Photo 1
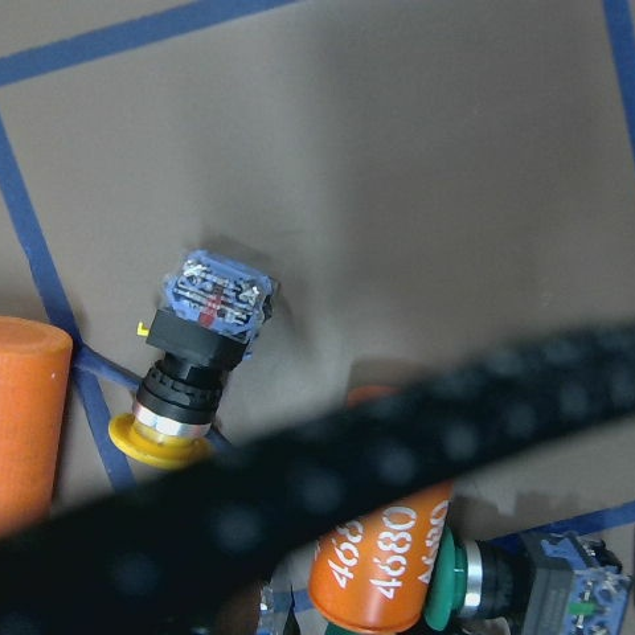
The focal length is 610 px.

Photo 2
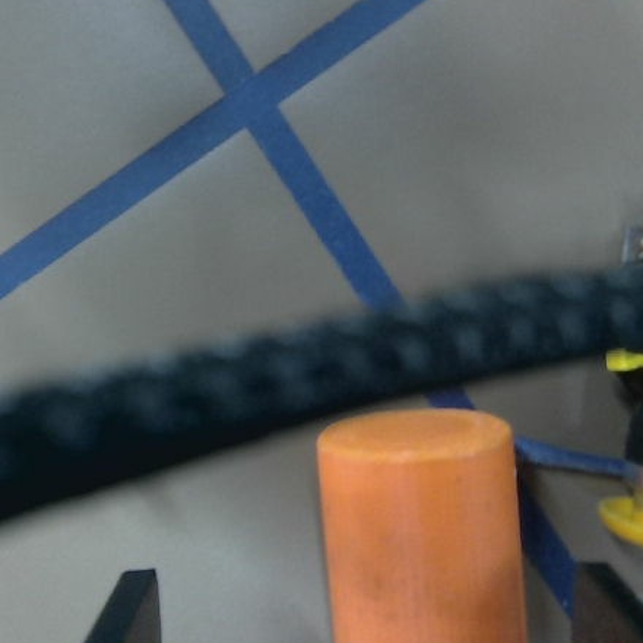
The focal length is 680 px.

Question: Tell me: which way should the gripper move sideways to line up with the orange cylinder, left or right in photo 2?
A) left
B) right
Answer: B)

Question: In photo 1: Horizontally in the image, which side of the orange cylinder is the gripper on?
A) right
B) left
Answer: A)

